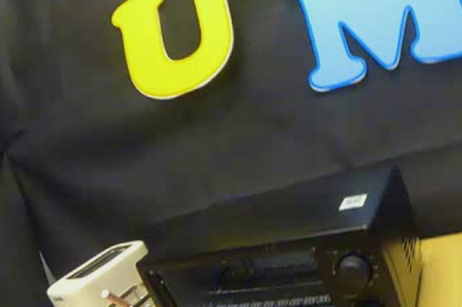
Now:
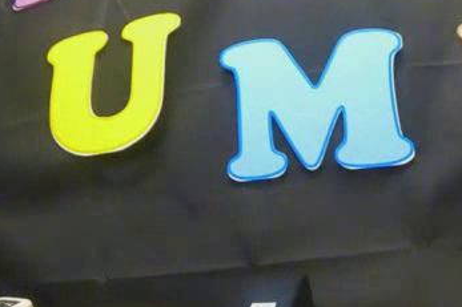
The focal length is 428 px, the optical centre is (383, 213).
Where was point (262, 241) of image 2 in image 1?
[354, 143]
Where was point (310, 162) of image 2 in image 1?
[388, 62]
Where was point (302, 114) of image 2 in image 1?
[372, 20]
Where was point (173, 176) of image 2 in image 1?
[258, 99]
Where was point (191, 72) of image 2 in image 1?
[253, 3]
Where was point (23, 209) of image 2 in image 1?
[121, 160]
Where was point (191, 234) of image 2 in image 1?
[286, 150]
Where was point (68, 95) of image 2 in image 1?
[141, 48]
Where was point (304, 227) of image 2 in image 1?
[394, 127]
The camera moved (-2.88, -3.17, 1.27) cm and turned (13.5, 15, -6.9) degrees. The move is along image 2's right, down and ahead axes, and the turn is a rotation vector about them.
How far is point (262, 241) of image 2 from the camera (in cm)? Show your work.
In image 1: (354, 143)
Lens distortion: too large to triangulate
Depth by eye ≈ 72.8 cm
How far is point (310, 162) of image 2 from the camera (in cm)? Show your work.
In image 1: (388, 62)
Lens distortion: too large to triangulate
Depth by eye ≈ 72.0 cm
